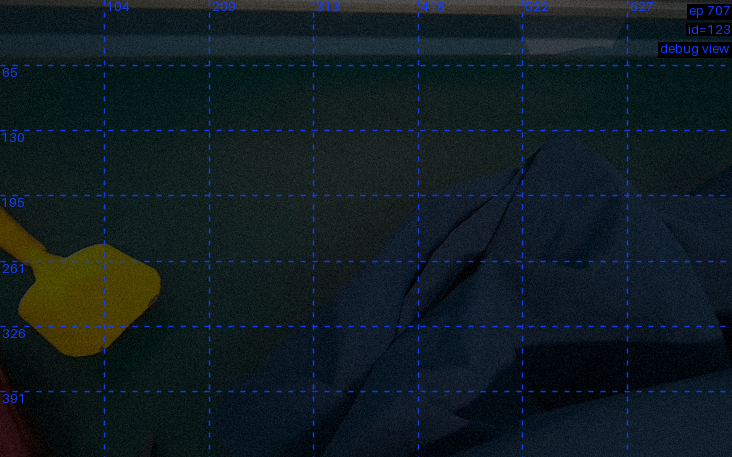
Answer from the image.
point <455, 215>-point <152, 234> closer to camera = point <455, 215>
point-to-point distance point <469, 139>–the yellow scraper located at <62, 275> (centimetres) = 35.8
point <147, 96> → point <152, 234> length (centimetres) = 15.9
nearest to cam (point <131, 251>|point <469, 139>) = point <131, 251>
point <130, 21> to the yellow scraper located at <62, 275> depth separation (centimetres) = 16.6
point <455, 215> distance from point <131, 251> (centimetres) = 24.0
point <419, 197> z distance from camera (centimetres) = 36.9
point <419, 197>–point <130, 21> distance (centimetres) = 32.8
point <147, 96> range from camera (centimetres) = 41.9
